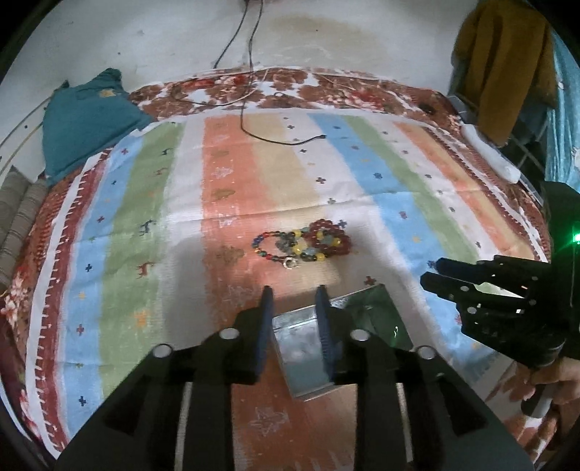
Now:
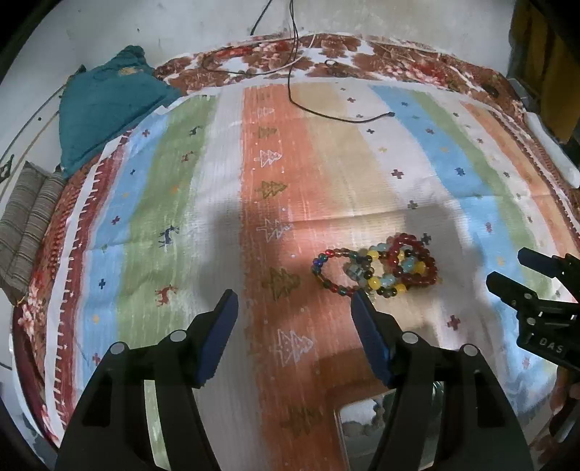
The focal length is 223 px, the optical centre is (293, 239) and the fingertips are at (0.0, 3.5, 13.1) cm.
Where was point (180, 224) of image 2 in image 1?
[157, 218]
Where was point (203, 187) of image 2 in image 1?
[173, 193]
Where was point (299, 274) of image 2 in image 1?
[243, 248]
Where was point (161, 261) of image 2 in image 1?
[140, 246]
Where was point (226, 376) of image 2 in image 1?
[190, 322]
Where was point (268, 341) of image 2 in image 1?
[221, 294]
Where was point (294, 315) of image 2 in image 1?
[240, 275]
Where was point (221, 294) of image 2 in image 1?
[187, 264]
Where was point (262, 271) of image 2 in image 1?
[216, 247]
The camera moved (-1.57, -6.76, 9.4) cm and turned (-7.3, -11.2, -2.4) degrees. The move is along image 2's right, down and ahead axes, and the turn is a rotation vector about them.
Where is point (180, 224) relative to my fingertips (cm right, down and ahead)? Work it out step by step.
Match in image 1: (157, 218)
Lens distortion: too large to triangulate
Depth by eye ≈ 26.9 cm
Right of the camera ≈ -15.0 cm
Down from the camera ≈ -2.0 cm
Offset = (right, down, depth) - fingertips = (-15.0, -2.0, 26.9) - (0.0, 3.5, 13.1) = (-15.0, -5.5, 13.8) cm
Between the fingers? no
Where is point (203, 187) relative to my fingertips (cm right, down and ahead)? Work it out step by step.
Match in image 1: (173, 193)
Lens distortion: too large to triangulate
Depth by eye ≈ 29.7 cm
Right of the camera ≈ -13.1 cm
Down from the camera ≈ -7.4 cm
Offset = (right, down, depth) - fingertips = (-13.1, -7.4, 29.7) - (0.0, 3.5, 13.1) = (-13.1, -10.9, 16.6) cm
Between the fingers? no
